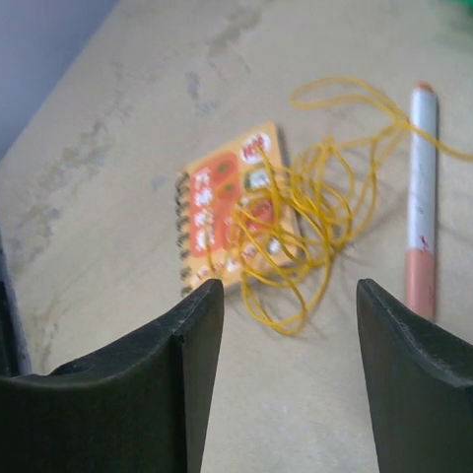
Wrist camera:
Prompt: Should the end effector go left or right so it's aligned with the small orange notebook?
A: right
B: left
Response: B

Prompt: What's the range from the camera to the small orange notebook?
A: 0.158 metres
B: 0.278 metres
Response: B

